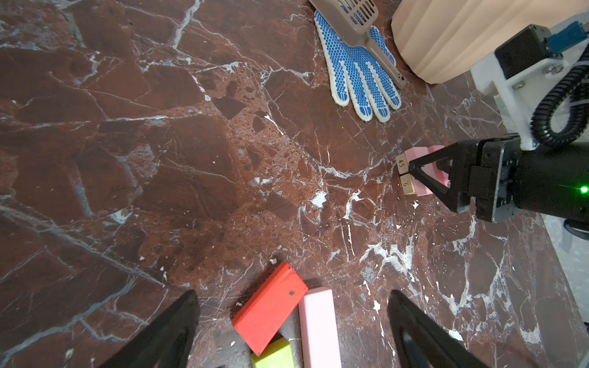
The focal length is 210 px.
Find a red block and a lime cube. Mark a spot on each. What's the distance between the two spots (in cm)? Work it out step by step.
Red block: pixel (269, 307), depth ~ 16.5 cm
Lime cube: pixel (273, 354), depth ~ 15.8 cm
Difference in the image plane ~ 3.0 cm
Depth difference = 16.5 - 15.8 = 0.7 cm
Distance = sqrt(difference in the image plane**2 + depth difference**2) = sqrt(3.0**2 + 0.7**2) = 3.1 cm
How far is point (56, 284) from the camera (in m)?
0.130
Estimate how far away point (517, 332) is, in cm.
31.5
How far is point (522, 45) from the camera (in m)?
0.173
